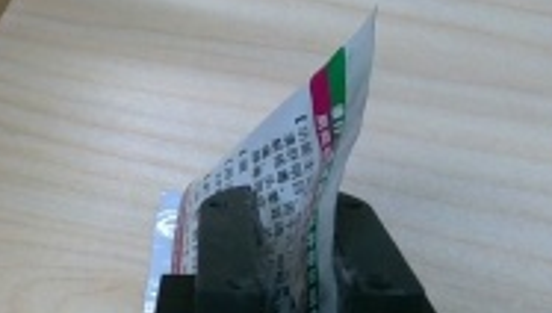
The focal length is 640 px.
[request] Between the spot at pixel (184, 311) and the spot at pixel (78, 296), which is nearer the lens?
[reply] the spot at pixel (184, 311)
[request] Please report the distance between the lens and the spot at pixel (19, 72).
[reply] approximately 7.2 in
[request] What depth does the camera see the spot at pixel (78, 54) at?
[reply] approximately 7.2 in
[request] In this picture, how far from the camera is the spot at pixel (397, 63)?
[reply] approximately 6.8 in
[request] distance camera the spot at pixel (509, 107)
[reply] approximately 6.4 in
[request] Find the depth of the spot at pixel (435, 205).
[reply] approximately 6.0 in
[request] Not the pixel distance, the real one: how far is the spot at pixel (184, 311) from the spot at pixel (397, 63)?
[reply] approximately 4.3 in
